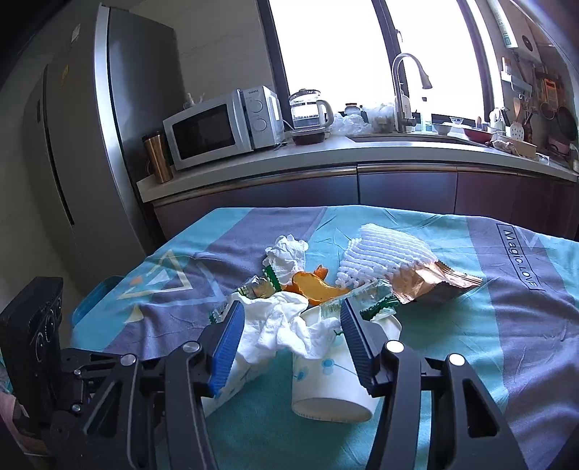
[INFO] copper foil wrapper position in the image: (434, 282)
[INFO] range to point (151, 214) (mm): 757
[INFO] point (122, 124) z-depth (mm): 548
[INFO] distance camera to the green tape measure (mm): Not in the image
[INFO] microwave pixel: (224, 127)
